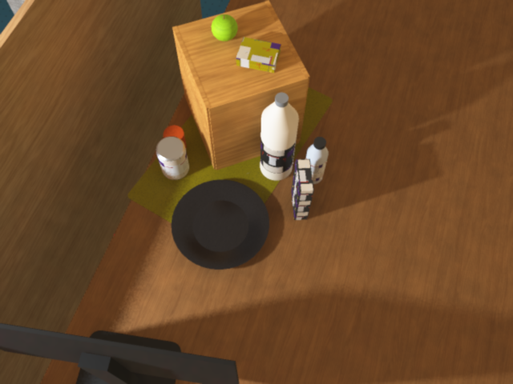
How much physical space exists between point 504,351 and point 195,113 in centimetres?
96.4

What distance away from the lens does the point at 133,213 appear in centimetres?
141.5

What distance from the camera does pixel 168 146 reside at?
4.521ft

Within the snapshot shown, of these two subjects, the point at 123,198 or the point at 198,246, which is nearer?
the point at 198,246

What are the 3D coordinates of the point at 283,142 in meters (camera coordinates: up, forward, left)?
(0.119, 1.286, -0.064)

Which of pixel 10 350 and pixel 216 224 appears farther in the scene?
pixel 216 224

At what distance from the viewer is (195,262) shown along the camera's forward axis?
4.372ft

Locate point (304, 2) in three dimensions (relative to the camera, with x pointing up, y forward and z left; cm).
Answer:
(61.6, 175.5, -15.8)

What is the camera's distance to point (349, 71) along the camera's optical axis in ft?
5.347

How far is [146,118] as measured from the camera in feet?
6.939

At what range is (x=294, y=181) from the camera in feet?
4.427

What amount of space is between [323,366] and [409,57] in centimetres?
96.9

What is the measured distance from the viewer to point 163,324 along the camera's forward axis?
4.218ft

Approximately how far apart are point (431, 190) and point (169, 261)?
719 millimetres

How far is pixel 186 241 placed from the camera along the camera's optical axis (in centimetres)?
136.6

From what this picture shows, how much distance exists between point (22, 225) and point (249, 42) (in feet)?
2.611

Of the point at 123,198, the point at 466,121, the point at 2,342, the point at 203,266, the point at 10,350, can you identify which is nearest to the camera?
the point at 2,342
